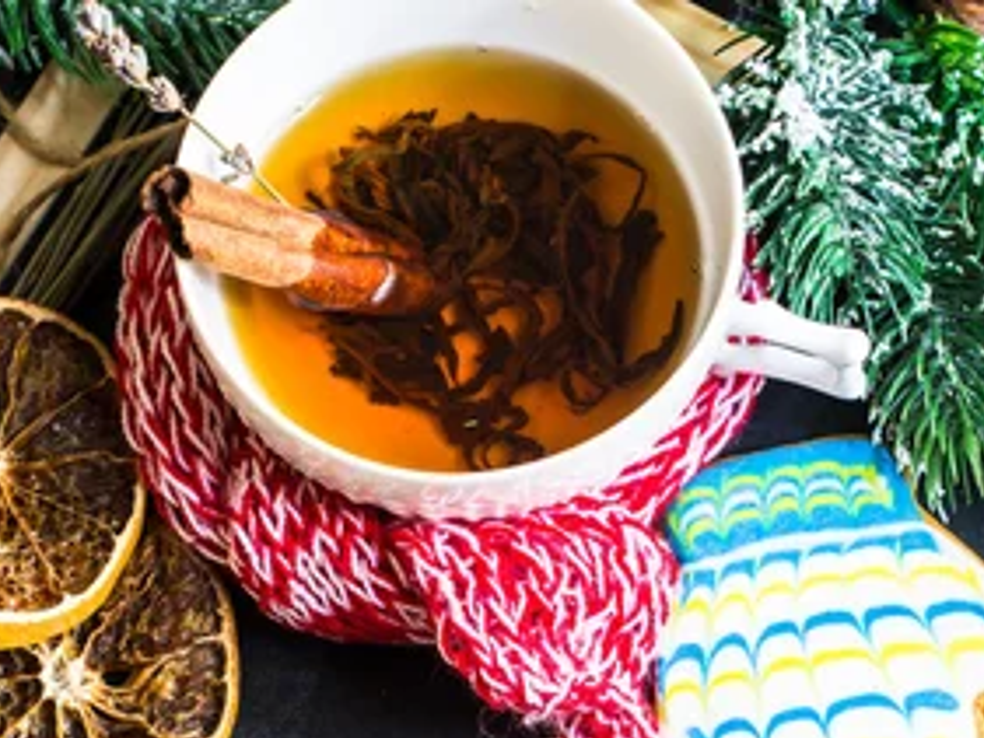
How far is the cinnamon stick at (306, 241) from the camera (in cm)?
50.6
